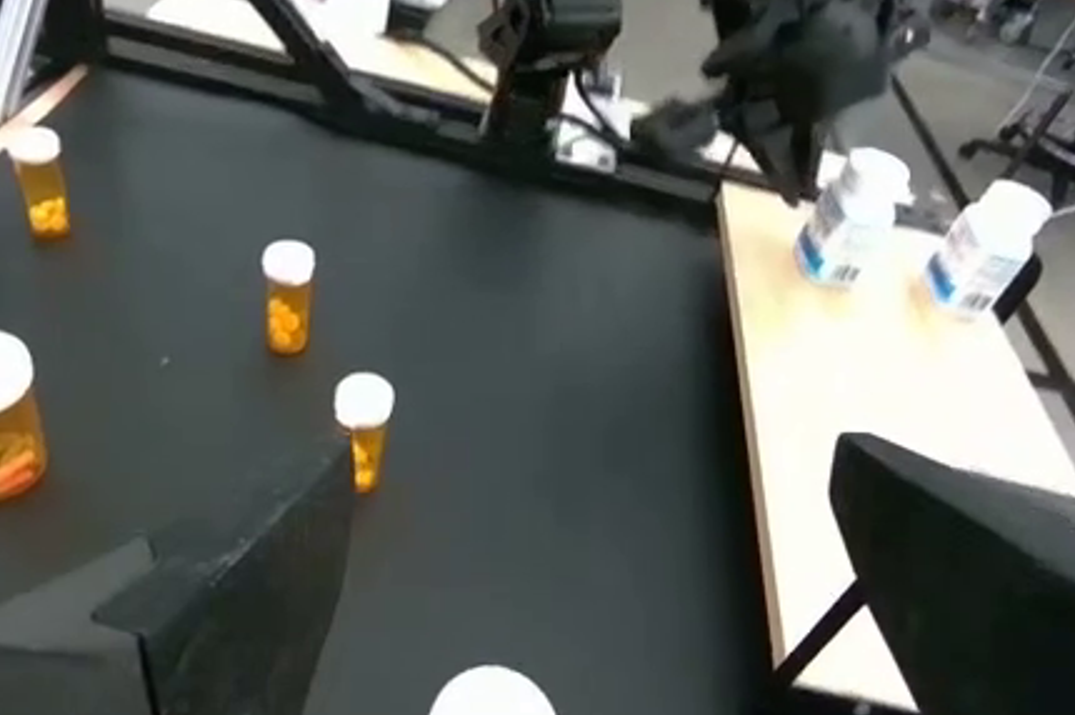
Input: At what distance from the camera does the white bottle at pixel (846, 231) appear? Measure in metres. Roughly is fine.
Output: It's about 0.52 m away.
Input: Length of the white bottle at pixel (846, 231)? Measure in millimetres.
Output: It's 93 mm long.
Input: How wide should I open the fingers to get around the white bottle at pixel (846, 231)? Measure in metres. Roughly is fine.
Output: 0.05 m or so.
